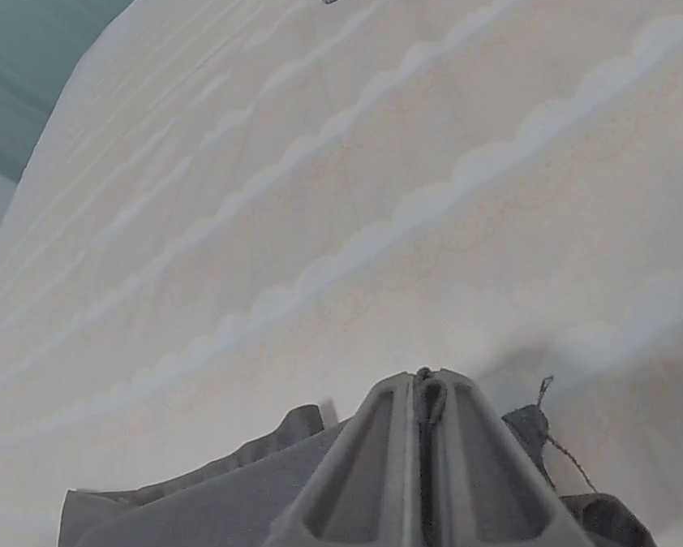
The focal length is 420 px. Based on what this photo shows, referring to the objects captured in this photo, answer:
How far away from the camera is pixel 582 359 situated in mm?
110

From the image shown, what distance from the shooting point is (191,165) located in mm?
300

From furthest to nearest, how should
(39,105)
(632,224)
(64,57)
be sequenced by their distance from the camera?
1. (39,105)
2. (64,57)
3. (632,224)

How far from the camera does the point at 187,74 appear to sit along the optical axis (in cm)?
38.9

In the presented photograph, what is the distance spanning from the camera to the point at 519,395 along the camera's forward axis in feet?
0.393

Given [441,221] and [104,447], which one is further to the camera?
[104,447]

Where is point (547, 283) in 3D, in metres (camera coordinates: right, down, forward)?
(0.063, 0.005, 0.123)

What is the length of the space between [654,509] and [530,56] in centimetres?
16.6

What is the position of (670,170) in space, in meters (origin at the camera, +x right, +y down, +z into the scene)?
(0.102, -0.027, 0.103)

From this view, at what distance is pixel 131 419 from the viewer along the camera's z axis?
244mm

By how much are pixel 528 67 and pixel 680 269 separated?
10.1 cm

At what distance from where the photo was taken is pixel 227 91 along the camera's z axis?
1.015 ft

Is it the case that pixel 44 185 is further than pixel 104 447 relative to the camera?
Yes

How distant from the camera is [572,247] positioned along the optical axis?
0.393 feet

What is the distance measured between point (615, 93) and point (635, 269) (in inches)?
2.58

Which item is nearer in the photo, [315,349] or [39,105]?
[315,349]

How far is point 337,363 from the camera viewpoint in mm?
165

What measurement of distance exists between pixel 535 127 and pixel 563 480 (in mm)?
118

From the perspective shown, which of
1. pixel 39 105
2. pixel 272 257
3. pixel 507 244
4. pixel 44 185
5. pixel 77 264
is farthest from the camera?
pixel 39 105

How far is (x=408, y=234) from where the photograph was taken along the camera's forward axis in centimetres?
16.2

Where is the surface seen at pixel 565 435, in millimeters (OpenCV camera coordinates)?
(60, 49, 108)

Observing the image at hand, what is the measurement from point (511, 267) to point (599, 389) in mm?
47

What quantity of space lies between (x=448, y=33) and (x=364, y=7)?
84 millimetres
